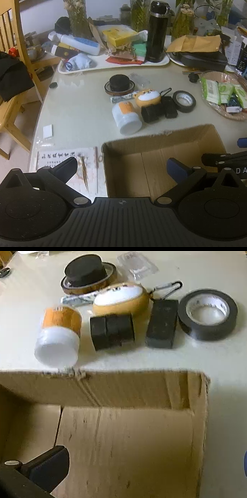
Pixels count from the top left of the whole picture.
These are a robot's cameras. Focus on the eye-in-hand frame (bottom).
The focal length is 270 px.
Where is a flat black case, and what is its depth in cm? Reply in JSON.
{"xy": [162, 324], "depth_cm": 31.2}
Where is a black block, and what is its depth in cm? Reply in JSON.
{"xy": [113, 331], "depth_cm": 29.3}
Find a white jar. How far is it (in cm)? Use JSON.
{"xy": [59, 336], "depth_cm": 28.0}
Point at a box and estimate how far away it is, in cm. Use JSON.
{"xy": [125, 433], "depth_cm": 26.5}
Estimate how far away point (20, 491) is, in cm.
6.8
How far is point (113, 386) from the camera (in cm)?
23.9
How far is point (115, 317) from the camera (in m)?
0.300
